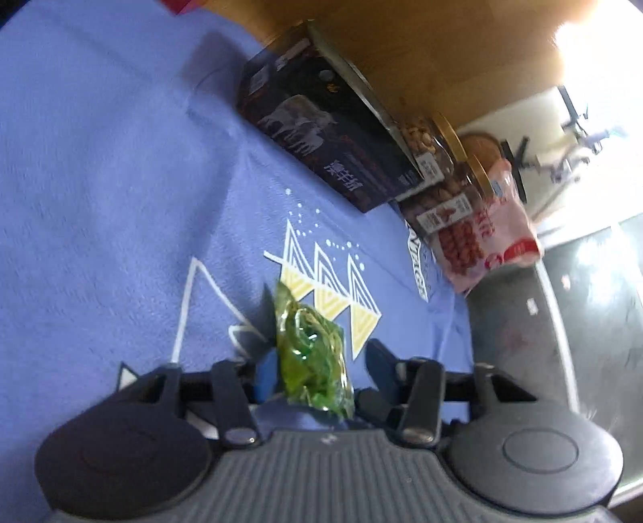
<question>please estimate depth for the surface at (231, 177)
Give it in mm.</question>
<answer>164 mm</answer>
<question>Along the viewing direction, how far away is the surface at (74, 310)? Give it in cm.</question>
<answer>7.6 cm</answer>
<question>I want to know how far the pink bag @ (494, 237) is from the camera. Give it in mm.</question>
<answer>511 mm</answer>
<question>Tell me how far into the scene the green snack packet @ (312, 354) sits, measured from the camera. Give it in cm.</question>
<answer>14.7 cm</answer>
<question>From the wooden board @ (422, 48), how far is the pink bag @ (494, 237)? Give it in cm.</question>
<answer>36.8 cm</answer>
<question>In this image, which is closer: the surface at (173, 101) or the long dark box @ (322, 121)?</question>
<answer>the surface at (173, 101)</answer>
